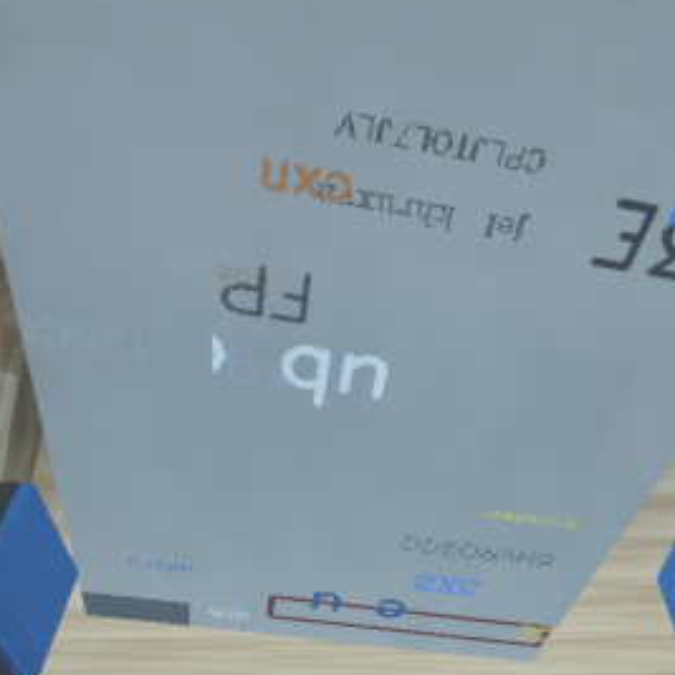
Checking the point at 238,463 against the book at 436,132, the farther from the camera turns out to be the point at 238,463.
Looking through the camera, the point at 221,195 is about 11.2 cm away.
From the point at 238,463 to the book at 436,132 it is 7.8 cm.
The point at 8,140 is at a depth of 10.9 cm.
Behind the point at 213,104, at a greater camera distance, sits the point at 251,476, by 4.2 cm.
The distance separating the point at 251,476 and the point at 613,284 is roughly 8.3 cm.
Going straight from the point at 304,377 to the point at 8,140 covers 5.9 cm.
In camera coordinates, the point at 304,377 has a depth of 13.1 cm.
